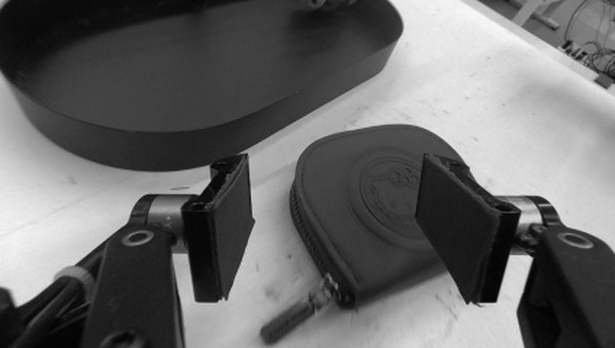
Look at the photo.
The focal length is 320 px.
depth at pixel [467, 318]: 16 centimeters
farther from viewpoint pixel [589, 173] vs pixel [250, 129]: Pixel [589, 173]
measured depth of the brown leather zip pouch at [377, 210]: 15 centimeters
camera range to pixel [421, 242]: 15 centimeters
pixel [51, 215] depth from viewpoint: 14 centimeters
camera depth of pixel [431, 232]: 10 centimeters
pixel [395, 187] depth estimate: 16 centimeters
